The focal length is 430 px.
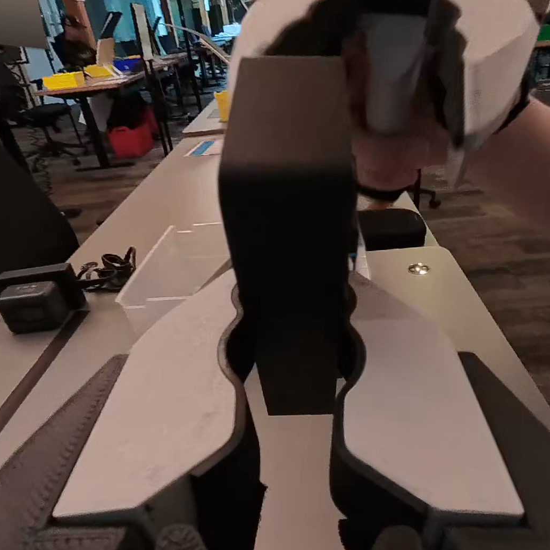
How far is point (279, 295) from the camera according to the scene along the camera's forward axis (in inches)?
3.81

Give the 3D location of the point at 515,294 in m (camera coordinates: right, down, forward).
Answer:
(1.019, 0.093, 1.749)

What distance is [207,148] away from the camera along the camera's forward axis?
167.0cm

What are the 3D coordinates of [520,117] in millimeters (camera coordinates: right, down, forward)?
(163, -103, 283)

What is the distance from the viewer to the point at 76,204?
347.7cm

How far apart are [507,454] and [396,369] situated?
0.084 ft

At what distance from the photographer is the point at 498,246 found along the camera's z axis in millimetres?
2109

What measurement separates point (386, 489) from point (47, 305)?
0.653 metres

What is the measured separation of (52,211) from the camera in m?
1.196

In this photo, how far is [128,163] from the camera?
446.1 cm

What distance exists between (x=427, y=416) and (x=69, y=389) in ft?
1.756

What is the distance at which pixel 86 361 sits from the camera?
1.850 feet

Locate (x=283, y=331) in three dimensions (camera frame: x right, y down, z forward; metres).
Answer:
(0.002, 0.015, 0.107)

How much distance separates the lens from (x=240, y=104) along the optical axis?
0.284 feet

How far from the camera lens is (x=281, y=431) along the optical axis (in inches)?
16.58
